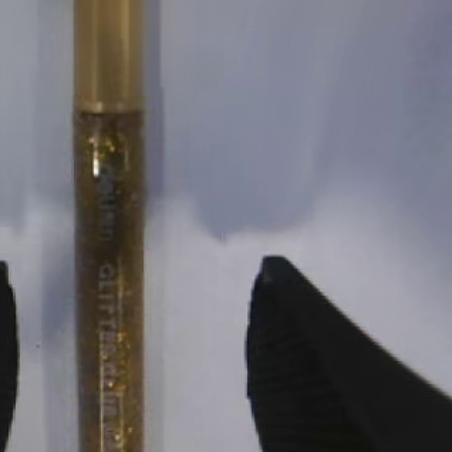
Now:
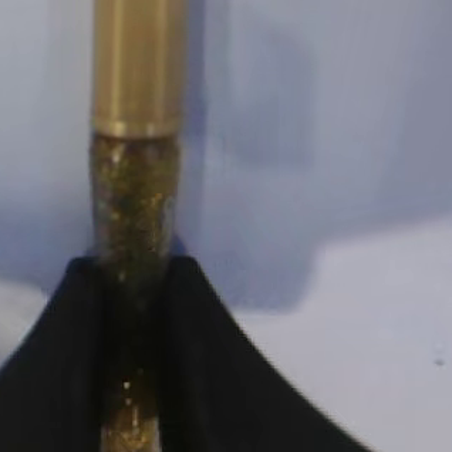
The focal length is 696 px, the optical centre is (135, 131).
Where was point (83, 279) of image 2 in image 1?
on the gripper
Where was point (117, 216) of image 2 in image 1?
moved
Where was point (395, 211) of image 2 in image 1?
[297, 195]
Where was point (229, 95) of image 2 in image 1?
[157, 122]
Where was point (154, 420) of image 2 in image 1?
moved
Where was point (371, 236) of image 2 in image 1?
[283, 218]
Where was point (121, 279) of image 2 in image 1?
moved
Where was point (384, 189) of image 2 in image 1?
[285, 180]
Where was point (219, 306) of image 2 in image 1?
on the gripper
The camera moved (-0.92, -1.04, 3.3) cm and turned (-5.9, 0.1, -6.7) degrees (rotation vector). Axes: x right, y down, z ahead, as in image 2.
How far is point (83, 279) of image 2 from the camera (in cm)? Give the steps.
Match in image 1: it moves with the camera, so can't triangulate
Estimated depth ≈ 10.6 cm
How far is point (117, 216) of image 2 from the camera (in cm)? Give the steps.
Match in image 1: it moved, so can't triangulate
Estimated depth ≈ 10.3 cm
